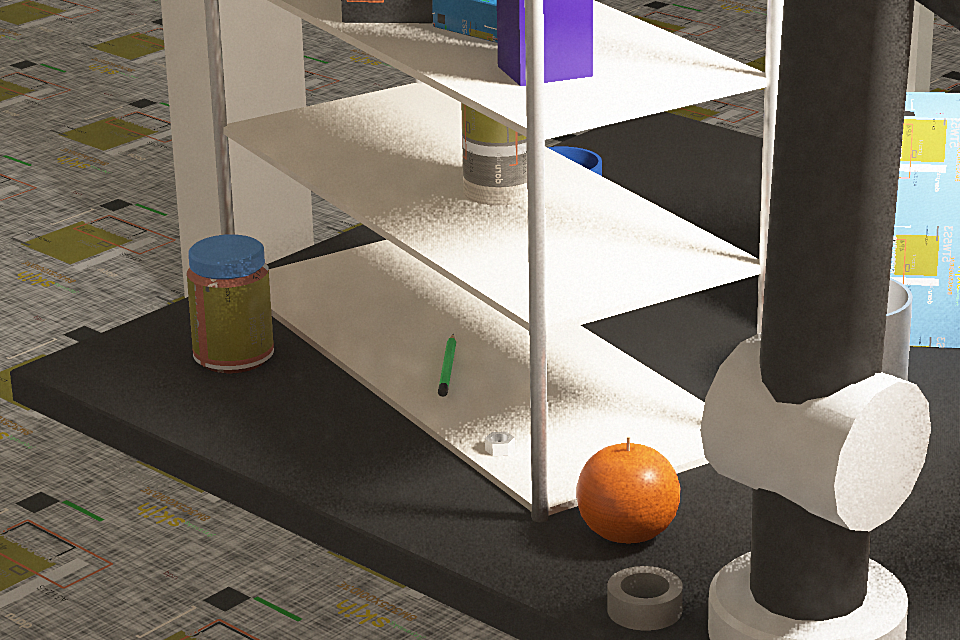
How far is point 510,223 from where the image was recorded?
1.762 meters

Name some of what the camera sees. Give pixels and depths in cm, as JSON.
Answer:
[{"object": "nut", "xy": [499, 443], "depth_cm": 172.1}, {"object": "jar", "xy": [229, 303], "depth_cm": 184.3}]

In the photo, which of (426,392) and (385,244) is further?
(385,244)

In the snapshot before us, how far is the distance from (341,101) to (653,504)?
1.927 feet

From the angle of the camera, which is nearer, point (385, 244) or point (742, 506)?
point (742, 506)

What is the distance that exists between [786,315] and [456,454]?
0.419 metres

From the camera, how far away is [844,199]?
4.414 feet

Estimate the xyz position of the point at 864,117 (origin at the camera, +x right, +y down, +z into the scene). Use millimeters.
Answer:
(218, -115, 1328)

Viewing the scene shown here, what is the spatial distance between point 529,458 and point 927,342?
0.375m

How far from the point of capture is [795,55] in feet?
4.368

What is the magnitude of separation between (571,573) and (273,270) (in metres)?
0.565

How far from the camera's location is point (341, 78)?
4.394m

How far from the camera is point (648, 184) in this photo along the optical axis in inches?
87.80

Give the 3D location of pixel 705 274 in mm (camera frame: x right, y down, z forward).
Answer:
(160, -32, 1668)

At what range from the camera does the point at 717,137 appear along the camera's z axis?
7.685 feet

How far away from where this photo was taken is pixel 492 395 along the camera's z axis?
1.815 meters

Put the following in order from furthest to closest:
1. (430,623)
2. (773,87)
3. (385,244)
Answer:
(430,623)
(385,244)
(773,87)

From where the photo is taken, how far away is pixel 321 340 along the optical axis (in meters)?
1.913
